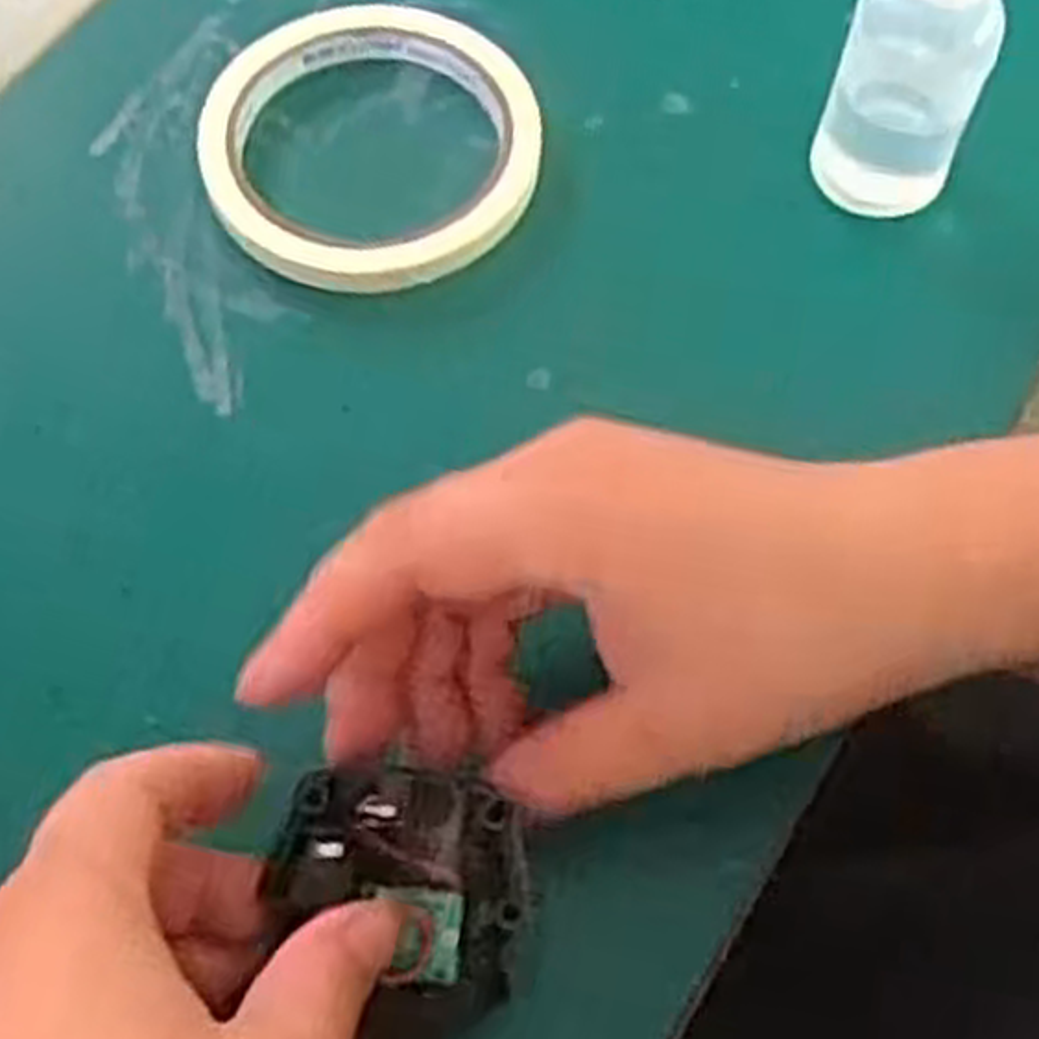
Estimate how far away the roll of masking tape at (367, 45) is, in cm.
42.3
